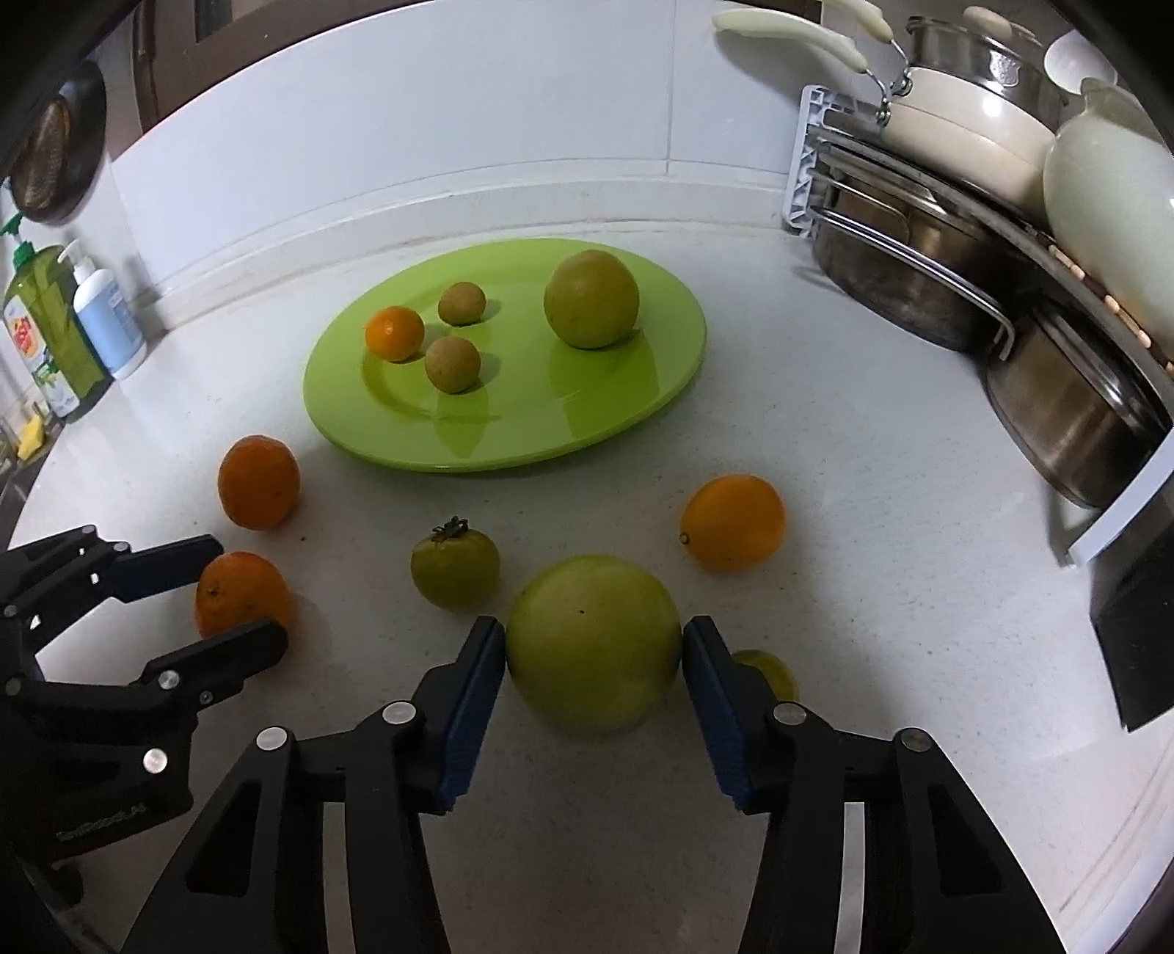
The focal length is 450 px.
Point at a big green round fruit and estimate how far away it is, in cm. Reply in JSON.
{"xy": [593, 634], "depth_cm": 10.3}
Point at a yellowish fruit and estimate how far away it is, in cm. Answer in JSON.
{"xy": [450, 359], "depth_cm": 19.5}
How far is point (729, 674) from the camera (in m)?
0.09
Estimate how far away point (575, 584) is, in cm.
11.1
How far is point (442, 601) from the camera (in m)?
0.14
